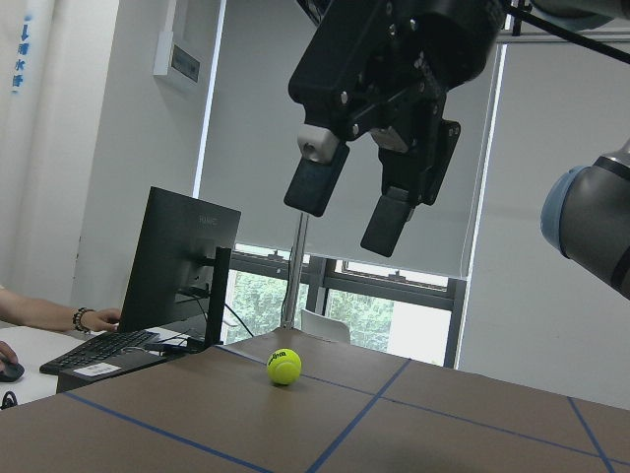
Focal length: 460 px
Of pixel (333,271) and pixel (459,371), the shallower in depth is pixel (459,371).
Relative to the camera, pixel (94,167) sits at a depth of 2.07 metres.
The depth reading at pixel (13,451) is 0.51 metres.
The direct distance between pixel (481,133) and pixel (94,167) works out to 1.90 metres.
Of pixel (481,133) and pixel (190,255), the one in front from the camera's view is pixel (190,255).
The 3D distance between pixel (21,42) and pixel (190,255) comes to 1.67 metres.
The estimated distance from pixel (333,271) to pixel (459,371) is 1.66 metres.
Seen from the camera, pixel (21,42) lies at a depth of 2.08 metres.
